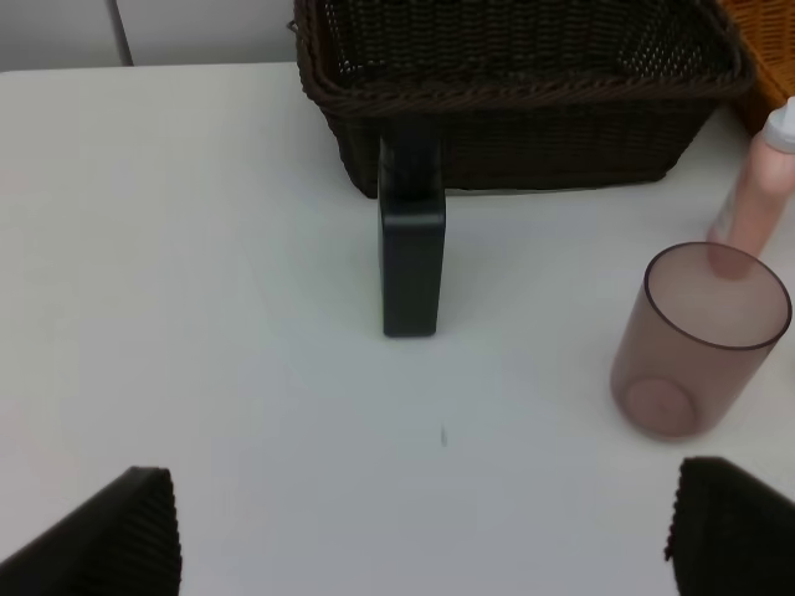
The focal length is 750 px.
Q1. How far back from the lens is the dark green pump bottle (millimeters)? Answer in JSON.
A1. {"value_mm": 403}

Q2. Could you tell me the width of the dark green pump bottle (millimeters)? Answer in JSON.
A2. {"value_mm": 34}

Q3. Please estimate the real-world length of the translucent purplish cup, taking its longest visible dimension. [millimeters] Answer in JSON.
A3. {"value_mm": 110}

